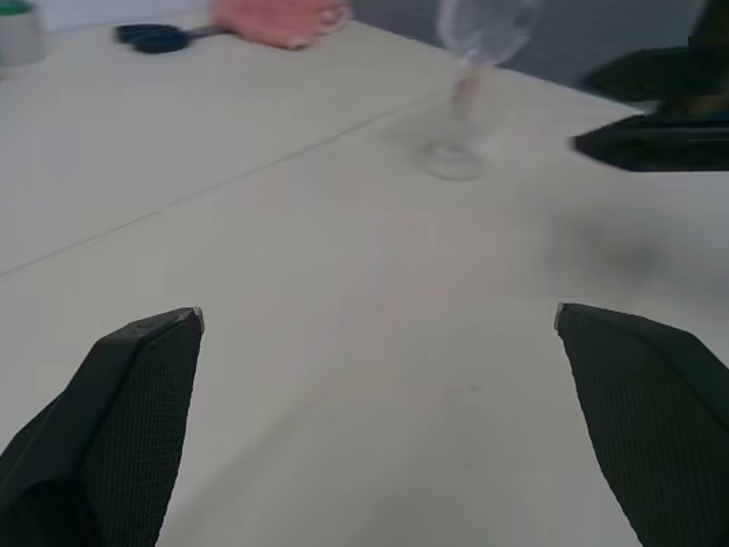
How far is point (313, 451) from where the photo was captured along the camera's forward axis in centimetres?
22.0

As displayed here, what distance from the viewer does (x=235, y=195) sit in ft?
1.23

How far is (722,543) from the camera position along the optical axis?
0.206ft

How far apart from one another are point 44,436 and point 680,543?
0.08m

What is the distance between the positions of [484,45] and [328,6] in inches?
19.18

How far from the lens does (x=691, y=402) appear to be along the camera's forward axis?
68 mm

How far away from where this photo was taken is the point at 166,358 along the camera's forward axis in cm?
8.3

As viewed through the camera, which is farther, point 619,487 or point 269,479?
point 269,479

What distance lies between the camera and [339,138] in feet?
1.56

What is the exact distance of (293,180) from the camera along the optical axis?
15.88 inches

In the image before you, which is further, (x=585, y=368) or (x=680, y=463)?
(x=585, y=368)

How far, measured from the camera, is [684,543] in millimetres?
69

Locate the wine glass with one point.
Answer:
(484, 31)

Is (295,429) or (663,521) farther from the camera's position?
(295,429)

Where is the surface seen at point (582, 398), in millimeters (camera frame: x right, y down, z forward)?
(39, 22, 97)

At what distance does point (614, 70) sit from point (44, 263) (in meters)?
0.35

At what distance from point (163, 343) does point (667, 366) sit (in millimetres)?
72

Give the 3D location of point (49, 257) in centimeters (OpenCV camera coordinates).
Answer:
(-17.8, -0.9, 29.6)
